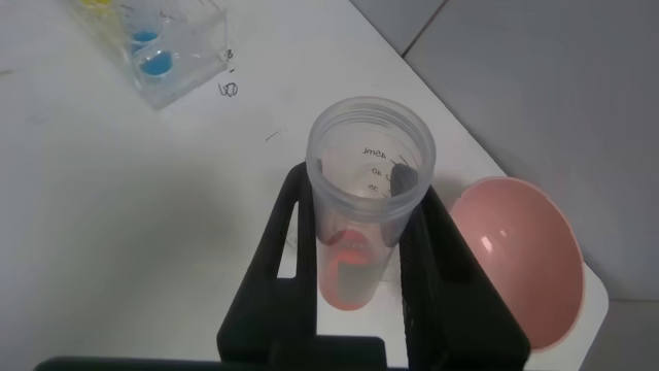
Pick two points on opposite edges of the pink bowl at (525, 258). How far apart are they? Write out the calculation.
True size: about 14.4 cm
Opposite edges: (484, 179), (573, 323)
Size in the image = sqrt((573 - 484)^2 + (323 - 179)^2) = 169 px
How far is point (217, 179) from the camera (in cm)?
30.4
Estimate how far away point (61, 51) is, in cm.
29.2
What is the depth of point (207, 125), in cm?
31.4
